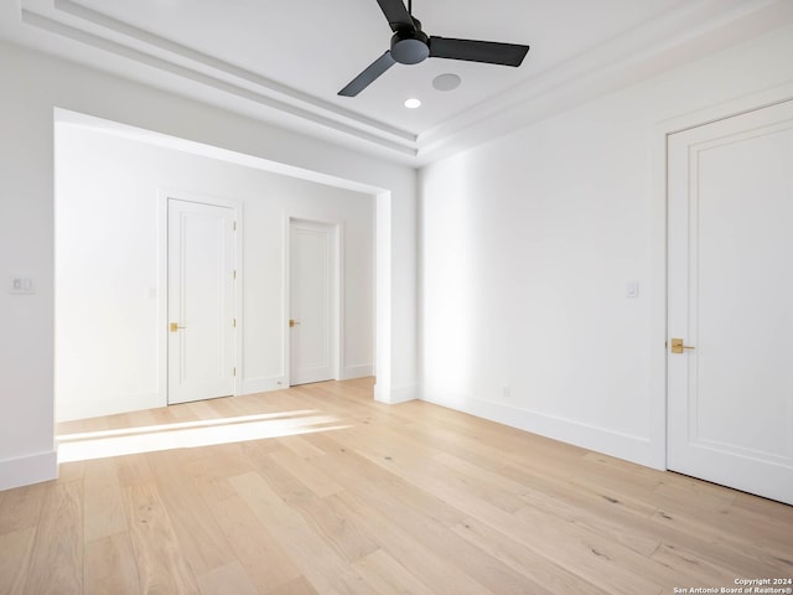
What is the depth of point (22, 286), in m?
2.537
